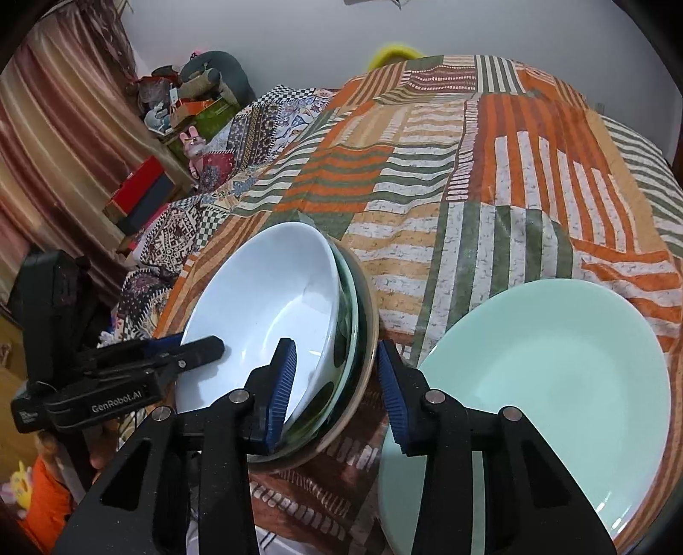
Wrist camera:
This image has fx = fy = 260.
Operator: How far do you reckon the plate @ x=550, y=376 is from the bed @ x=491, y=170, in mm? Return JSON.
Robot: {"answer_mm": 161}
Operator: From this vantage point, how far off is the bed @ x=491, y=170, in mm? Return JSON.
Robot: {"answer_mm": 174}
Operator: Is the spot at x=375, y=451 less than 62 millimeters away from where the picture was taken? Return JSON.
Robot: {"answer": false}
Operator: How do the plate @ x=550, y=376 and the spot at x=548, y=215 compare, which is closer to the camera? Return JSON.
Robot: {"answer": "plate @ x=550, y=376"}
Operator: Which of the spot at x=149, y=211 and the spot at x=413, y=334 is at the front, depth-wise? Return JSON.
Robot: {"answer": "spot at x=413, y=334"}
Operator: farther from camera: the spot at x=234, y=167 or the spot at x=478, y=210? Return JSON.
Robot: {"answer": "spot at x=234, y=167"}
Operator: How far back from the lens is the spot at x=473, y=353, in mm? Return JSON.
Robot: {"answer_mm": 119}
Operator: dist the spot at x=234, y=167 to the spot at x=548, y=215, in mm? Return JSON.
Robot: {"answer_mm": 894}
